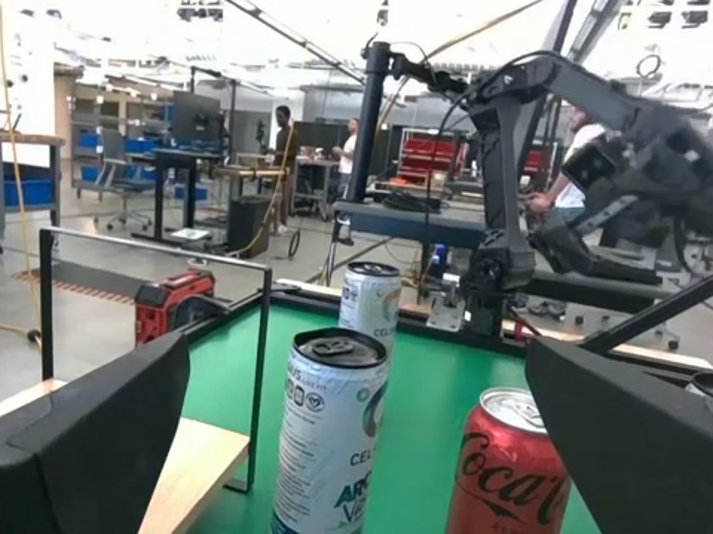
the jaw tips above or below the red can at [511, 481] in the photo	above
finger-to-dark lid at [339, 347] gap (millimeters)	159
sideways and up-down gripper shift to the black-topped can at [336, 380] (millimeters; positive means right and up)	(+0, -81)
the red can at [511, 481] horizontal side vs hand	right
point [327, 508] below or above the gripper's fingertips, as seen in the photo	below
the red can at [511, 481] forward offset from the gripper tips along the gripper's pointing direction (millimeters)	112
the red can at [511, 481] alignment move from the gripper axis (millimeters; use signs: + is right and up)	(+97, -143)
